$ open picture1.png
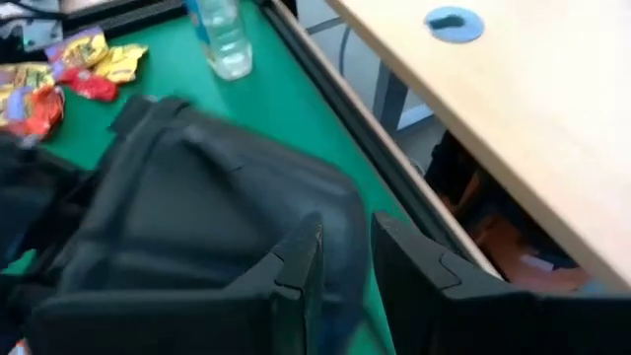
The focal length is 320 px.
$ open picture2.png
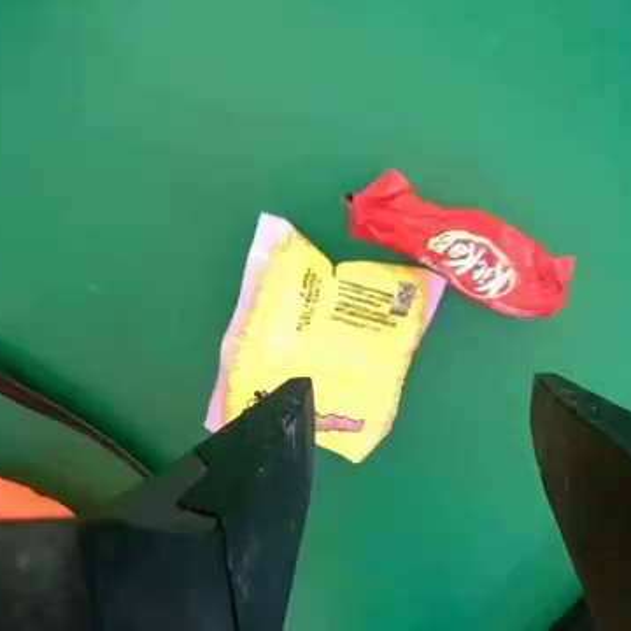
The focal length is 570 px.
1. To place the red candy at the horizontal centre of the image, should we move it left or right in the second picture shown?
Left
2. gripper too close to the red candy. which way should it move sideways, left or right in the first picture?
Right
